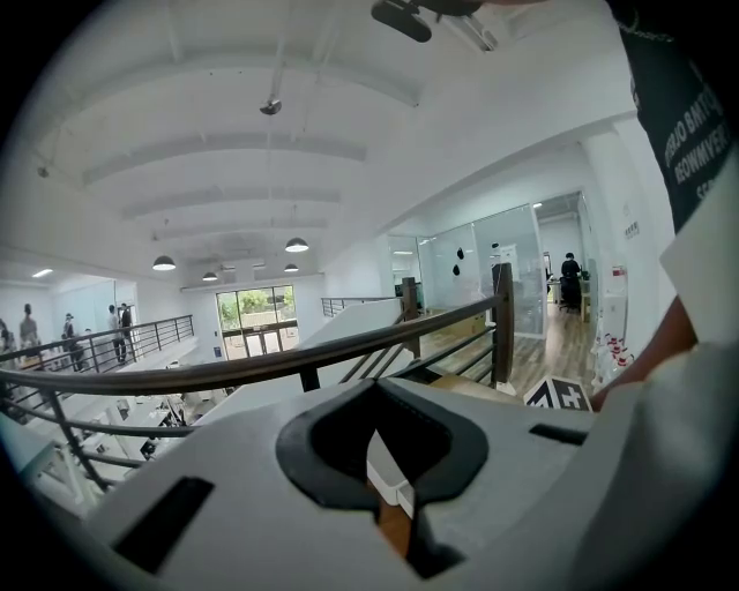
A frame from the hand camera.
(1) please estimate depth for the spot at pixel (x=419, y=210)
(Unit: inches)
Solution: Roughly 95.7 in from the viewpoint.
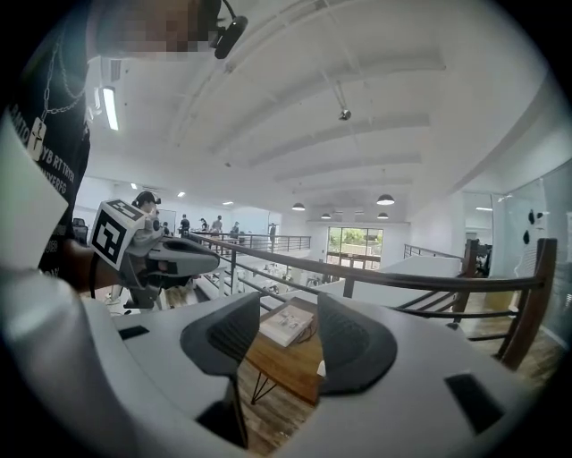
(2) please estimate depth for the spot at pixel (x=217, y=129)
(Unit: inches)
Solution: Roughly 112.8 in from the viewpoint.
